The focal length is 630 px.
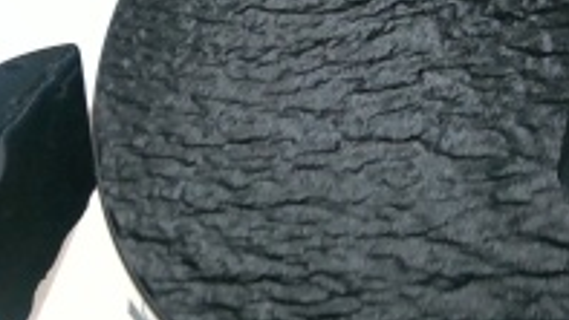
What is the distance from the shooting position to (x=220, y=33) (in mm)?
189

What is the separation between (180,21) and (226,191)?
0.203 ft

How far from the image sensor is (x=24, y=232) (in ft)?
0.266

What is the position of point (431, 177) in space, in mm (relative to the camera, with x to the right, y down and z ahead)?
(34, 4, 147)

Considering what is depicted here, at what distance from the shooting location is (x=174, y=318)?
0.506 ft

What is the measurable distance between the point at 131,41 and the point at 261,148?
0.204 feet

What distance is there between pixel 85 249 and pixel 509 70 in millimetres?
141

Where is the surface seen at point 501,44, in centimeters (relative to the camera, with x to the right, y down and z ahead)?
(5.3, -2.8, 15.1)

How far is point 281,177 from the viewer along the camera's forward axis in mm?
164

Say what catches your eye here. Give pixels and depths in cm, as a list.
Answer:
- plate [426,90]: 15.6 cm

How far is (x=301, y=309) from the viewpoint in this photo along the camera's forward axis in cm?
14.5

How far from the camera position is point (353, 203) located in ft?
0.503

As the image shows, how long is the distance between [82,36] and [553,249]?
0.649 feet

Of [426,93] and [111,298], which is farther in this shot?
[111,298]

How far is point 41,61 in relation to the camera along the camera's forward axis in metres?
0.090

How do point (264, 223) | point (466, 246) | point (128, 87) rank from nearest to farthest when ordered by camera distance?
1. point (466, 246)
2. point (264, 223)
3. point (128, 87)

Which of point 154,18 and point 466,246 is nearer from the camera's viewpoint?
point 466,246

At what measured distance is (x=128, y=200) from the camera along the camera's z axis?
174mm
